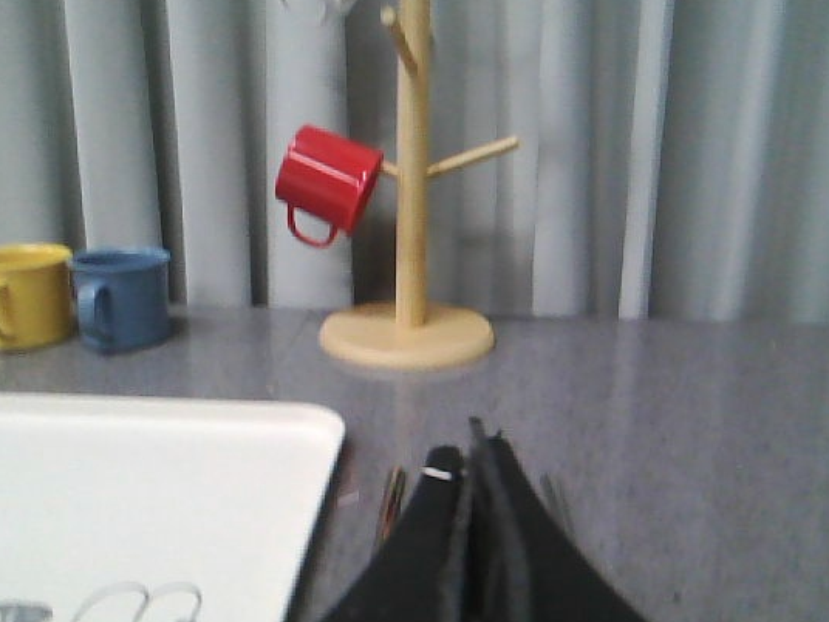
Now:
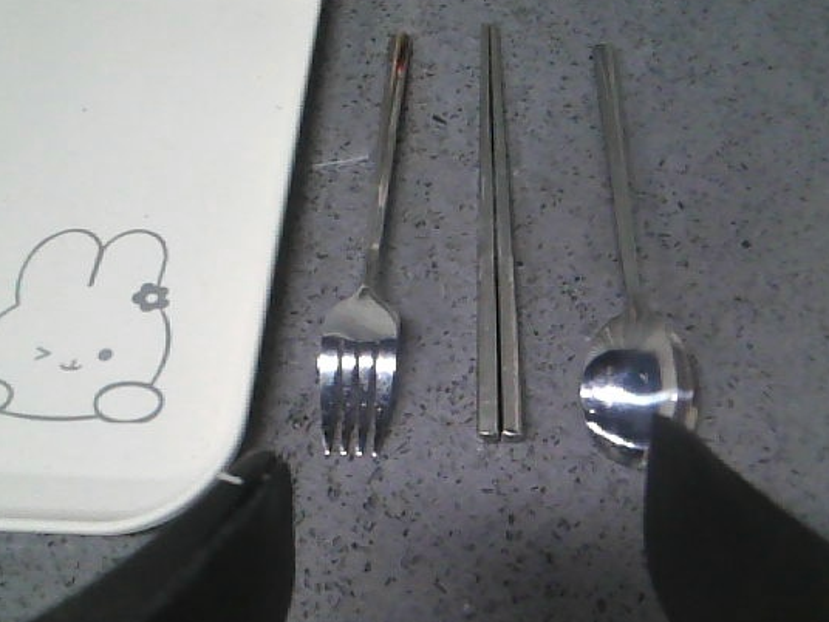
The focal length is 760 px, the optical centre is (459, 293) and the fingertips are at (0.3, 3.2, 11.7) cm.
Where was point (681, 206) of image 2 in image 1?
[620, 572]
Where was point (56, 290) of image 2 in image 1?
out of view
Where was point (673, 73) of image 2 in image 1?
[603, 492]
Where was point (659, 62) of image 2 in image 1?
[593, 485]
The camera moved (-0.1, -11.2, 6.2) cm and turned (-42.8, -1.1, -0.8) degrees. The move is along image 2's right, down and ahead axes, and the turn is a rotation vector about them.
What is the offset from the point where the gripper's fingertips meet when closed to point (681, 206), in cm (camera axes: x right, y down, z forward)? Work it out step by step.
Same point in image 1: (620, 572)
Lens distortion: small
Corrected for the turn = (620, 572) rotated by (42.8, 1.1, 0.8) degrees = (639, -22)
Parallax in y = -22 - 206 = -228 px
Pixels from centre = -22 - 293 = -315 px
Depth = (focal length * move down - pixels from centre * move ahead) / parallax = (760 * (-11.2) - (-315) * 6.2) / (-228) = (-8512 - (-1953)) / (-228) = -6559 / (-228) = 28.8 cm
Right of the camera = (x - centre x) * depth / focal length = (681 - 459) * 28.8 / 760 = 8.4 cm
Down from the camera = (y - centre y) * depth / focal length = (206 - 293) * 28.8 / 760 = -3.3 cm
Offset = (right, down, depth) - fingertips = (8.4, -3.3, 28.8) - (0.3, 3.2, 11.7) = (8.1, -6.5, 17.1) cm
Would closing now pinch that exact spot? no
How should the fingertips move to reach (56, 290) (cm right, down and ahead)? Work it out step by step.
Same point in image 1: out of view, so can't triangulate
Depth ≈ 25.6 cm
Right of the camera ≈ -13.4 cm
Down from the camera ≈ -0.1 cm
Offset = (right, down, depth) - fingertips = (-13.4, -0.1, 25.6) - (0.3, 3.2, 11.7) = (-13.7, -3.3, 13.9) cm
Would closing now pinch that exact spot? no
